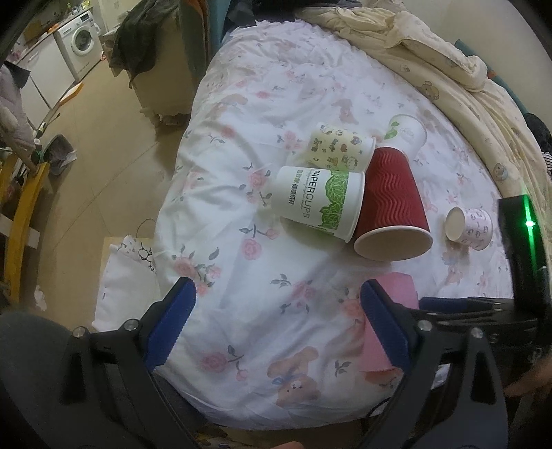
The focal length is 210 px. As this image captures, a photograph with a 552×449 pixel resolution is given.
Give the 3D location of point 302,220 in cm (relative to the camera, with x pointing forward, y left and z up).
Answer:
(20.1, -2.3, 0.2)

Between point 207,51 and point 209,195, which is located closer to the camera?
point 209,195

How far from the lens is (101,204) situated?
72.6 cm

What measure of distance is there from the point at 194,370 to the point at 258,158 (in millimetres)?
229

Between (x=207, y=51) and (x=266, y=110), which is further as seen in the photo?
(x=207, y=51)

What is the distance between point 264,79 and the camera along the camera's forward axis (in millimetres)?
317

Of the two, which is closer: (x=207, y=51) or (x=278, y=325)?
(x=278, y=325)

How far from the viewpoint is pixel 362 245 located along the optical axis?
202mm

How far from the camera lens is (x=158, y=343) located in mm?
65

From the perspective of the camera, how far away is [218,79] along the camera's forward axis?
1.068ft

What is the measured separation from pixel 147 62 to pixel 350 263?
831mm

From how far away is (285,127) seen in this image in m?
0.27

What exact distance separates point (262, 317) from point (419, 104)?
567 millimetres

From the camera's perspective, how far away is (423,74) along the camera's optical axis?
0.36 metres

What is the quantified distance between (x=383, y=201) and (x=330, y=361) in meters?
0.17

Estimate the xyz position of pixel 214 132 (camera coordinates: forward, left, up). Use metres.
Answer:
(0.240, 0.078, 0.110)

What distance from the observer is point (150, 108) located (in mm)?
711

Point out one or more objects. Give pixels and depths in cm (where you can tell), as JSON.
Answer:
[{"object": "white-and-green cup", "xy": [317, 200], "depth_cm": 18.4}, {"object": "cream printed cup", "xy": [340, 148], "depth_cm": 21.4}, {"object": "pink cup", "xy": [374, 349]}]
